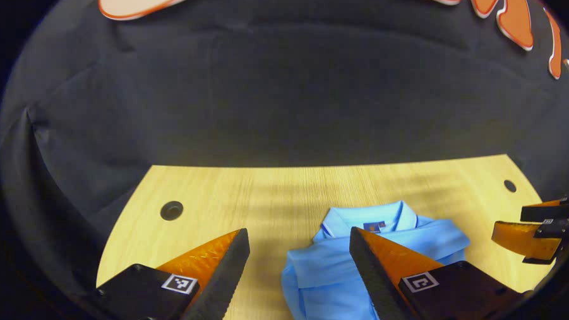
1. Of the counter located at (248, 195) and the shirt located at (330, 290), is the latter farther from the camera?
No.
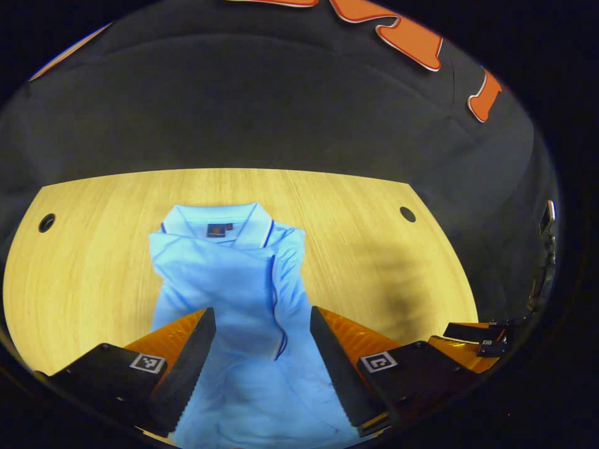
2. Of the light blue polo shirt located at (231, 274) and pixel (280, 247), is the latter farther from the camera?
Yes.
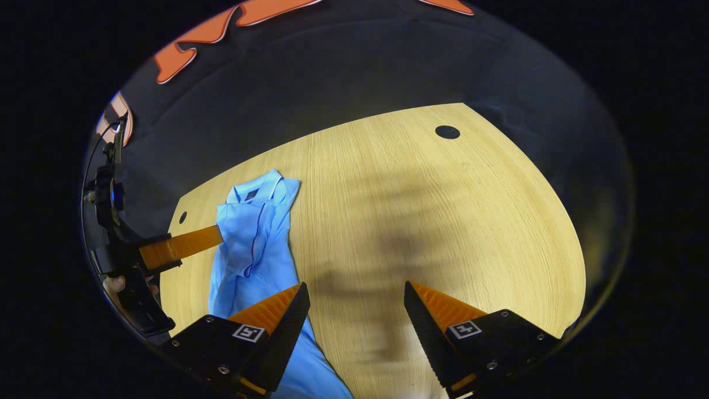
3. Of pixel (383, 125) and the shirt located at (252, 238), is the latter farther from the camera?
No.
